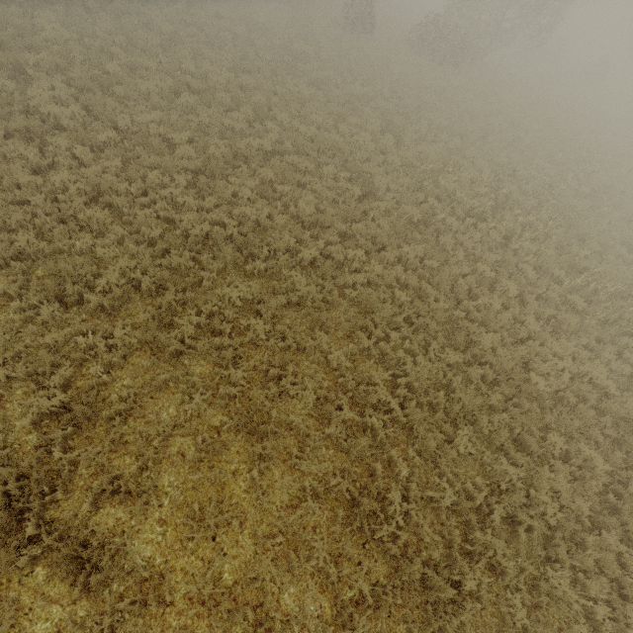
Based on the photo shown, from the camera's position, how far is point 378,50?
24.5 meters

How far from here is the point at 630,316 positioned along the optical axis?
1093cm

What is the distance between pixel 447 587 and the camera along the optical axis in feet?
16.0

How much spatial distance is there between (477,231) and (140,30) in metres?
17.3

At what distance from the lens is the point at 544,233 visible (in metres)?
13.9

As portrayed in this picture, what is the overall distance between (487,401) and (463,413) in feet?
3.83

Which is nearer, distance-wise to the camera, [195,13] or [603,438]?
[603,438]

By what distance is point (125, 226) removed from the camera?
827 cm

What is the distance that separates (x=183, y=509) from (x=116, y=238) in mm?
6291

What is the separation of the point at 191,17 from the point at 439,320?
23092 millimetres

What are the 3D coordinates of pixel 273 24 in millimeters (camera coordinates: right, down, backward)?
(-3148, -21383, -23156)

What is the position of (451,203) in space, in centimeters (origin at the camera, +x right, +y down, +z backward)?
(534, -448, -1252)

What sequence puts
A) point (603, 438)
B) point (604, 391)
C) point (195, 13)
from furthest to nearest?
point (195, 13) > point (604, 391) > point (603, 438)

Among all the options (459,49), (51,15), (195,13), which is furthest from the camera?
(459,49)

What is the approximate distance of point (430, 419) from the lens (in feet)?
23.3

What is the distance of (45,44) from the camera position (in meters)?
11.9

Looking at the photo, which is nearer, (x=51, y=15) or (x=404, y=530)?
(x=404, y=530)

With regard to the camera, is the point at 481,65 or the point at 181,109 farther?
the point at 481,65

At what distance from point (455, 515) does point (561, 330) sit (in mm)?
7028

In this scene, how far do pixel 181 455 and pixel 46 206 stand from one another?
6686 mm

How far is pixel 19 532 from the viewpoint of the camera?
4.46 meters

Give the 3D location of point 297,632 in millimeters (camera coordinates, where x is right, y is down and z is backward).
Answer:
(-259, 4239, -4246)

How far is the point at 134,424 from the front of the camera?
5.61m
